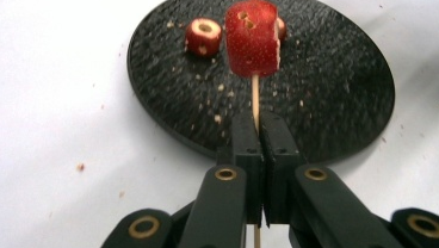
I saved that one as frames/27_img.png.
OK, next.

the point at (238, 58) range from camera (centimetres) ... 9
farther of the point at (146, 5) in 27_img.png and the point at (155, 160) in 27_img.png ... point at (146, 5) in 27_img.png
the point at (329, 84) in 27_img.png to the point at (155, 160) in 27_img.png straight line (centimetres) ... 15
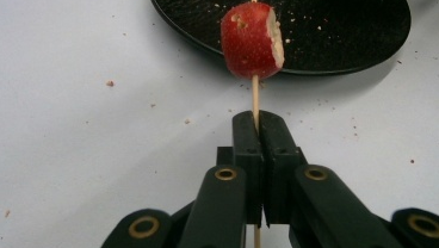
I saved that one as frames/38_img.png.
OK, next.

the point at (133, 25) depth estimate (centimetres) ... 20
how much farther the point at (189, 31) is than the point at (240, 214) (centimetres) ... 11
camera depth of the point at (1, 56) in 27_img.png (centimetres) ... 21
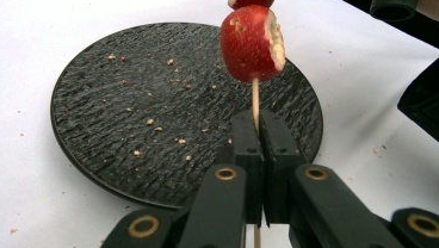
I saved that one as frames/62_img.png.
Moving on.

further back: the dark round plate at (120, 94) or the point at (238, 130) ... dark round plate at (120, 94)
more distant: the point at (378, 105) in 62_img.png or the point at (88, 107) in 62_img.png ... point at (378, 105) in 62_img.png
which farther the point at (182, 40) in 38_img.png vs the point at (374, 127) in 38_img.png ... point at (182, 40) in 38_img.png
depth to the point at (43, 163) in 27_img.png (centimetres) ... 16
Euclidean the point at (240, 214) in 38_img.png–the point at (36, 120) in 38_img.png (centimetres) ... 14
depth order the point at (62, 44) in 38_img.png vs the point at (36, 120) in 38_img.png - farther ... point at (62, 44) in 38_img.png
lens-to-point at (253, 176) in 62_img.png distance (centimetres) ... 8
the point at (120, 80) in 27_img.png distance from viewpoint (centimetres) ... 21
